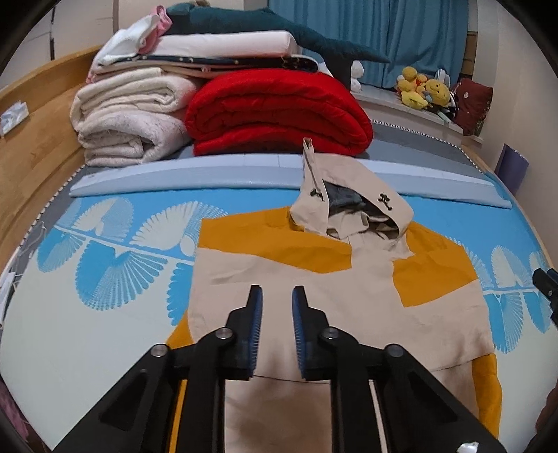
The surface at (127, 164): less than 52 inches from camera?

Yes

Which is closer to the camera if you compare the surface at (366, 311) and the surface at (248, 114)?

The surface at (366, 311)

Depth reading at the surface at (192, 317) (inches)?

10.6 inches

Guess how far the surface at (181, 314) is from the lens. Give it in inches.

11.8 inches

the surface at (194, 118) further from lens than the surface at (144, 304)

Yes

How far do you reckon the surface at (144, 304) is from the surface at (181, 314) (inches)?

3.1 inches

